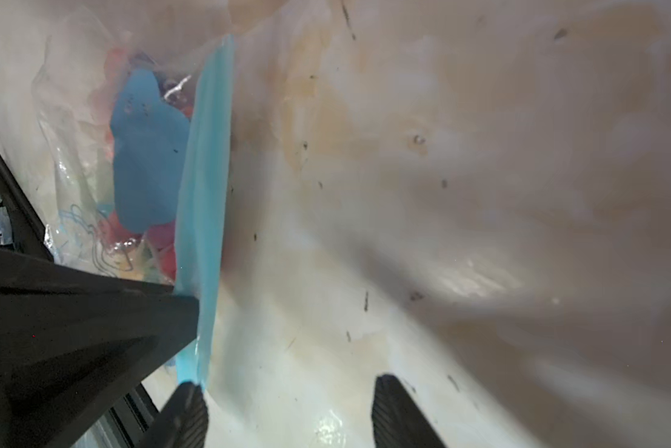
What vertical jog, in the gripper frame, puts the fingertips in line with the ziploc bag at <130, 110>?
Offset is 40 mm up.
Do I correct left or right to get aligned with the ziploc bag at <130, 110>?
Left for the ziploc bag at <130, 110>.
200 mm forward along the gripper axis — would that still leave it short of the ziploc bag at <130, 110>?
no
